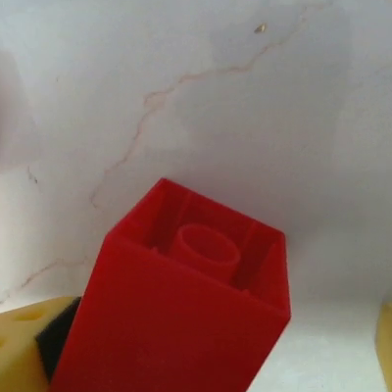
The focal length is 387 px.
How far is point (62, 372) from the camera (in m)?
0.067
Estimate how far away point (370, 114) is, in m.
0.079
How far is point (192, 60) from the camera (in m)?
0.080
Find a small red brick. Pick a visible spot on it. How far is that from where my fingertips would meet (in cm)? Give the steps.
Where the fingertips would meet: pixel (232, 317), depth ≈ 9.4 cm
Small red brick: pixel (175, 320), depth ≈ 6.2 cm
Forward = object depth - fingertip depth = 6.2 - 9.4 = -3.2 cm
Right of the fingertips ≈ -1.0 cm
Down from the fingertips ≈ -1.1 cm
Total distance = √(forward² + right² + down²) = √((-3.2)² + (-1.0)² + (-1.1)²) = 3.5 cm
